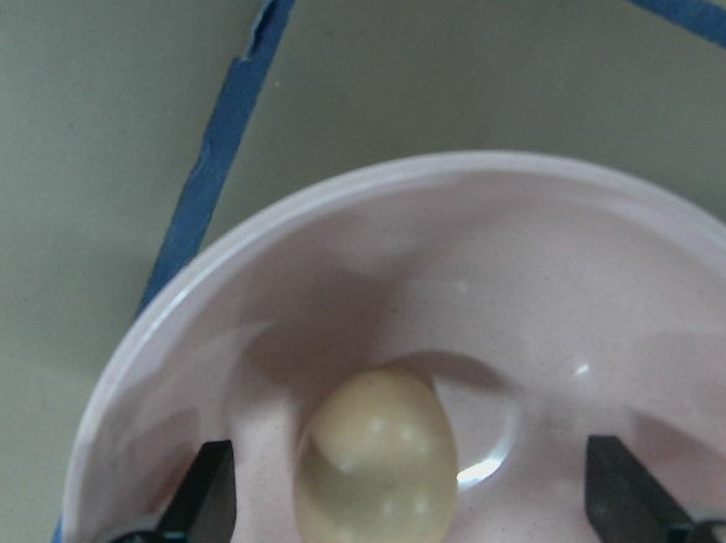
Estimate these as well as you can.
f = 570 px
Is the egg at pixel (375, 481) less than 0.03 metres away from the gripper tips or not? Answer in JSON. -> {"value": true}
